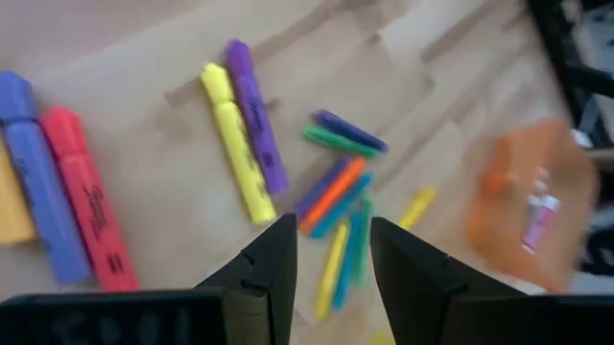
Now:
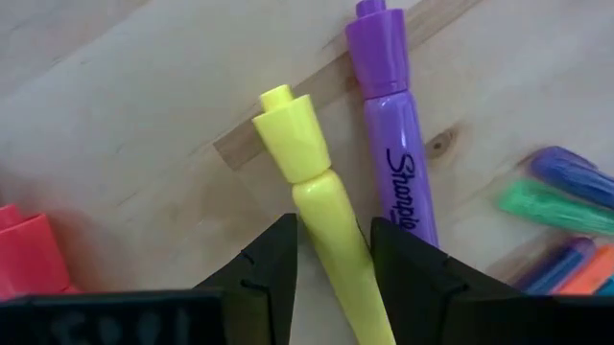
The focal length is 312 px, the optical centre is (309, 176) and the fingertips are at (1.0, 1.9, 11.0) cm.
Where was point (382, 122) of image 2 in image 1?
[243, 87]
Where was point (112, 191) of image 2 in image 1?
[114, 113]
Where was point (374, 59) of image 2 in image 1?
[239, 62]
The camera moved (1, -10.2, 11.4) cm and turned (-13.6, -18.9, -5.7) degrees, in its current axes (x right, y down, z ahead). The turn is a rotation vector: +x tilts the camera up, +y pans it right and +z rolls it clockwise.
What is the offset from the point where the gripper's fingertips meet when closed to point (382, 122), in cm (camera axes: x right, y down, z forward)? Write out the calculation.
In image 1: (243, 87)
Lens distortion: small
With the camera's turn undone = (243, 87) rotated by (13.6, 18.9, 5.7) degrees = (360, -1)
Shift in y = -1 - 122 = -123 px
Pixels from centre = -1 - 176 = -177 px
Depth = (focal length · move down - pixels from centre · move ahead) / shift = (312 · (-10.2) - (-177) · 11.4) / (-123) = (-3182.4 - (-2017.8)) / (-123) = -1164.6 / (-123) = 9.5 cm
Right of the camera = (x - centre x) · depth / focal length = (382 - 309) · 9.5 / 312 = 2.2 cm
Down from the camera = (y - centre y) · depth / focal length = (122 - 176) · 9.5 / 312 = -1.6 cm
From the fingertips = (right, down, depth) - fingertips = (2.2, -1.6, 9.5) - (1.0, 1.9, 11.0) = (1.2, -3.5, -1.5) cm
If I closed now, would that point be between the fingertips? no
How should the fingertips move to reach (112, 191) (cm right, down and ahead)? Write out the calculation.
In image 1: (114, 113)
Lens distortion: small
With the camera's turn undone = (114, 113) rotated by (13.6, 18.9, 5.7) degrees = (237, 31)
Shift in y = 31 - 191 = -160 px
Pixels from centre = 31 - 176 = -145 px
Depth = (focal length · move down - pixels from centre · move ahead) / shift = (312 · (-10.2) - (-145) · 11.4) / (-160) = (-3182.4 - (-1653)) / (-160) = -1529.4 / (-160) = 9.6 cm
Right of the camera = (x - centre x) · depth / focal length = (112 - 309) · 9.6 / 312 = -6.1 cm
Down from the camera = (y - centre y) · depth / focal length = (191 - 176) · 9.6 / 312 = 0.5 cm
From the fingertips = (right, down, depth) - fingertips = (-6.1, 0.5, 9.6) - (1.0, 1.9, 11.0) = (-7.1, -1.4, -1.4) cm
If I closed now, would that point be between the fingertips? no
